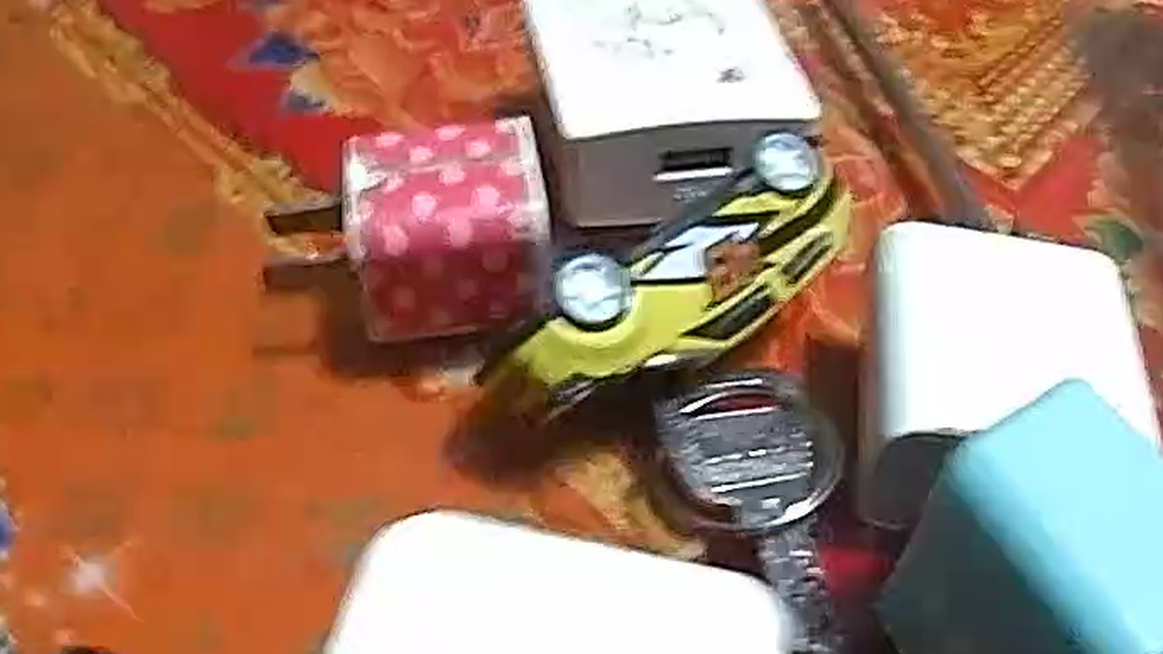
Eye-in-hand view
Operator: Sweeping the yellow toy car farther from the pink dotted charger at pixel x=445, y=228: fingers go on which side of the yellow toy car, left or right, in the camera view?
Robot: left
Operator: If the photo were cut along a vertical line running between the white power bank and the pink dotted charger at pixel x=445, y=228, which piece would hold the pink dotted charger at pixel x=445, y=228, the right or left one?
Robot: left
Operator: If a cloth is pulled across the picture starting from the left edge, which gets covered first: the white power bank or the teal charger at pixel x=1094, y=595?
Robot: the white power bank
Operator: If a scanner moves across this frame left to right, which of the teal charger at pixel x=1094, y=595 or the yellow toy car gets scanned earlier?
Robot: the yellow toy car
Operator: Consider two claims. First: the white power bank is farther from the lens than the teal charger at pixel x=1094, y=595. Second: the teal charger at pixel x=1094, y=595 is farther from the lens than the white power bank. Which one is correct, the first claim or the second claim?
Robot: the first claim
